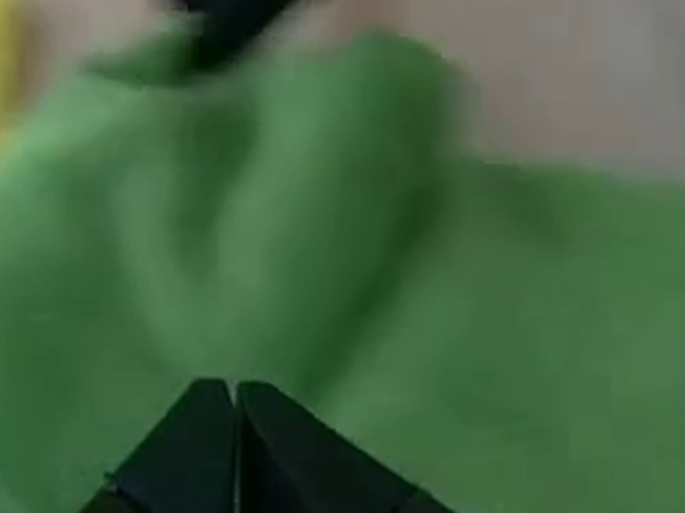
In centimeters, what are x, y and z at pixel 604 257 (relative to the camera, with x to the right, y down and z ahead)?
(4.2, 0.0, 15.5)

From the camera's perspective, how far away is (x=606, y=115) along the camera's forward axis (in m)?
0.189

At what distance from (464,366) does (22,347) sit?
0.226 ft

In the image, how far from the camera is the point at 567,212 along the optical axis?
163mm

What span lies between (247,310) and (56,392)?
3.2 cm

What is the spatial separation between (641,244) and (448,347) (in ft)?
0.126

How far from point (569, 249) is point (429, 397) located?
0.127ft

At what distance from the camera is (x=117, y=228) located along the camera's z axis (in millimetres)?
136

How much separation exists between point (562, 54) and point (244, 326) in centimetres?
11.0

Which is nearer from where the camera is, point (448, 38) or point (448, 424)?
point (448, 424)

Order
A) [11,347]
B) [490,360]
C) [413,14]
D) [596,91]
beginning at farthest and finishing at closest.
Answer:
[413,14] → [596,91] → [490,360] → [11,347]

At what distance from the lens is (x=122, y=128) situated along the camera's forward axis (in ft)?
0.473

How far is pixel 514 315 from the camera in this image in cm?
14.8

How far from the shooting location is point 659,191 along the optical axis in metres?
0.164

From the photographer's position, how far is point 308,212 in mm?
141

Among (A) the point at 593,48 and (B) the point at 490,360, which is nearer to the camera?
(B) the point at 490,360

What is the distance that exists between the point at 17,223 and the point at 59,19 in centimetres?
14.8

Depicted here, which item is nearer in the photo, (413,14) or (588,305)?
(588,305)

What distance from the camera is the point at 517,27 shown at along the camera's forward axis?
0.698 ft

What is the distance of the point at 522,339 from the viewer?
14.5 cm

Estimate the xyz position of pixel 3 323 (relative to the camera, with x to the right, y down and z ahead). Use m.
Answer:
(-0.051, 0.010, 0.122)

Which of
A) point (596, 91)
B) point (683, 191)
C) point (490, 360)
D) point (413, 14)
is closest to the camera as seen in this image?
point (490, 360)

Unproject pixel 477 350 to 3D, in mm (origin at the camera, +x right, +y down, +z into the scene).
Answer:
(20, 15, 144)
